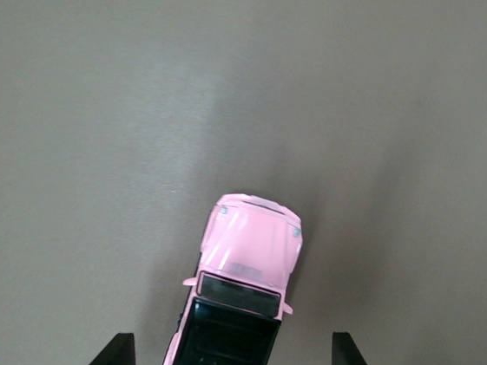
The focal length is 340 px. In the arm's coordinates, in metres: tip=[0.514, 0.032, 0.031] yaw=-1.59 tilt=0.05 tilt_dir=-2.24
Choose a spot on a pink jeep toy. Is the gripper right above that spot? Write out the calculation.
Pink jeep toy: at (234, 303)
Going straight down, the gripper lands at: (234, 338)
Gap right in the picture ≈ 0.001 m
Gap up in the picture ≈ 0.019 m
Picture right, in the arm's axes = (cos(yaw), sin(yaw)) = (cos(-1.59), sin(-1.59)) = (-0.019, -1.000)
Picture up, in the arm's axes = (-sin(yaw), cos(yaw)) = (1.000, -0.019)
Move = gap right · picture right + gap up · picture up = 0.001 · (-0.019, -1.000) + 0.019 · (1.000, -0.019) = (0.019, -0.001) m
New position = tip + move = (0.514, 0.032) + (0.019, -0.001) = (0.533, 0.031) m
Length of the move = √(0.019² + (-0.001)²) = 0.019 m
Lined up (within 0.02 m)? 0.019 < 0.02, so yes
